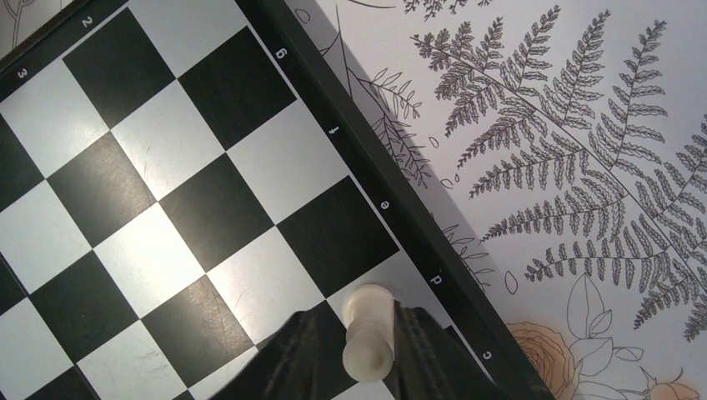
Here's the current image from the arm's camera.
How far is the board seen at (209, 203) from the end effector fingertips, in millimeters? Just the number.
71
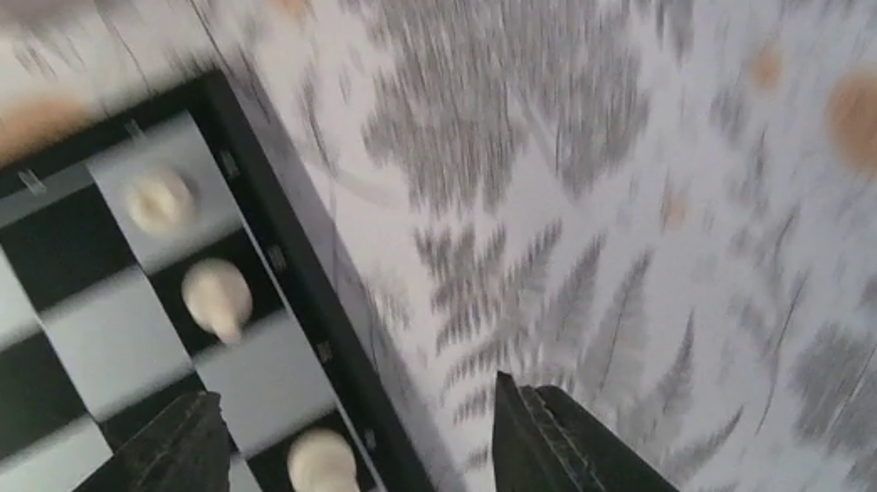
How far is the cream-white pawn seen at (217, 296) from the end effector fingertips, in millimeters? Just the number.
121
